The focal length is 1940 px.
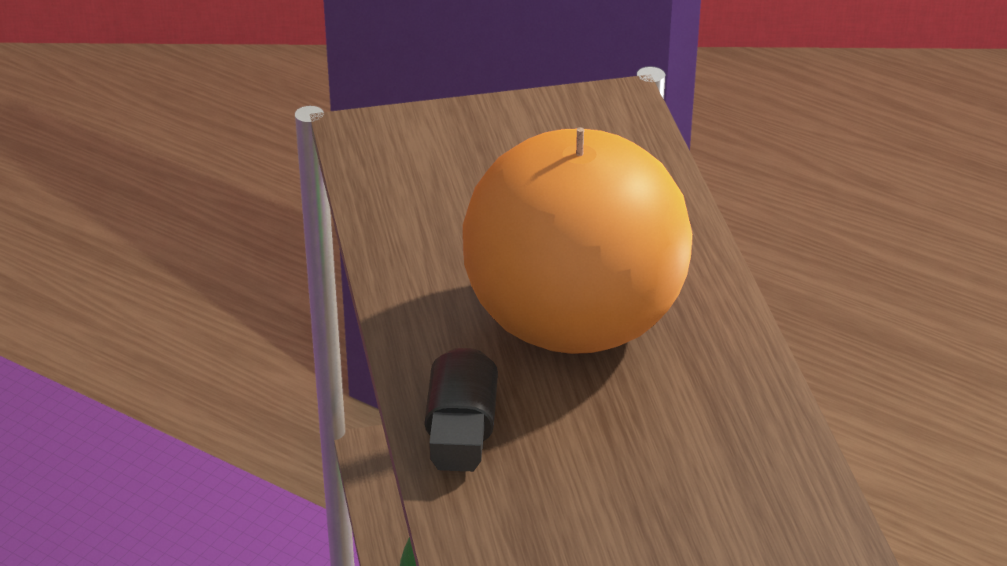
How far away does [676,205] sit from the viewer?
0.67 meters

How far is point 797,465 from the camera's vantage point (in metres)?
0.66

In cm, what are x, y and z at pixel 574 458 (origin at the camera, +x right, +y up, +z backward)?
(2.4, -6.0, -65.8)

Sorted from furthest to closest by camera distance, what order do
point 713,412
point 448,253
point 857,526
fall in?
point 448,253 > point 713,412 > point 857,526

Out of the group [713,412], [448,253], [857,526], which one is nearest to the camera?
[857,526]

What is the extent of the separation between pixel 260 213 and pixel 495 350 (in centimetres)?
261.2

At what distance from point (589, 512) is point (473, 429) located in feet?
0.16

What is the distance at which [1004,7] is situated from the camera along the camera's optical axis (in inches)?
143.17

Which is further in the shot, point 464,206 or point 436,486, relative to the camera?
point 464,206

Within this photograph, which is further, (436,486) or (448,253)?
(448,253)

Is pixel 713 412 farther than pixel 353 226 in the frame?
No

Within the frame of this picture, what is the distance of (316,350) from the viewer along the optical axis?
0.90m

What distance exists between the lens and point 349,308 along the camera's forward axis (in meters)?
2.80

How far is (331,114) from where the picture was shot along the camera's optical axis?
2.699 ft

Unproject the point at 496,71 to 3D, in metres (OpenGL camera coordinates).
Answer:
(-0.009, 0.260, -2.390)

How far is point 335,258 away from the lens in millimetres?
3183

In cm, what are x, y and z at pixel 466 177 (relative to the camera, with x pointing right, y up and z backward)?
(-1.5, 4.3, -78.7)

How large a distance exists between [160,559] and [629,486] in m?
0.80

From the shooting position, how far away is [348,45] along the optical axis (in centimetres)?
250.7

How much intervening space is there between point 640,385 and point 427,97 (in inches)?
71.60

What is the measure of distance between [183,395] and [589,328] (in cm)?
231.6

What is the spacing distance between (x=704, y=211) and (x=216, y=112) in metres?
2.83

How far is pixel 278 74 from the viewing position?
3.62 m
